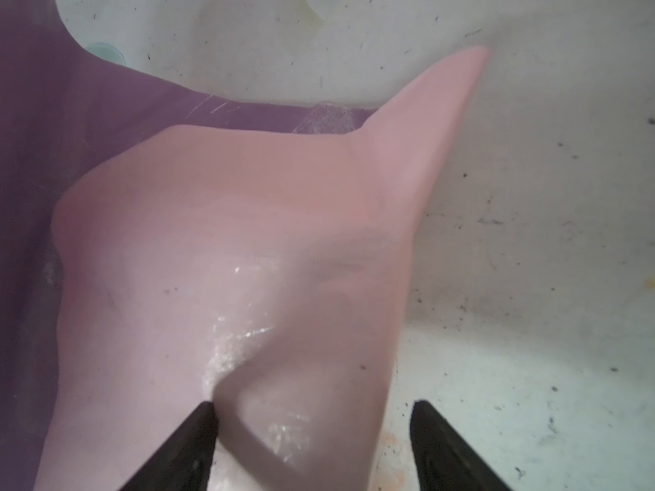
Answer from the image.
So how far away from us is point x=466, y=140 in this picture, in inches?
5.6 inches
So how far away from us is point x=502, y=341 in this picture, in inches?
5.2 inches
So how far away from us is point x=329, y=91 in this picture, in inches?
6.4 inches
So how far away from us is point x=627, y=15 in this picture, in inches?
5.0 inches
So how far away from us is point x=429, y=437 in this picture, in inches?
3.0 inches
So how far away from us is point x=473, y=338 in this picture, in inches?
5.3 inches
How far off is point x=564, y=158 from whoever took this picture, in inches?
5.1 inches
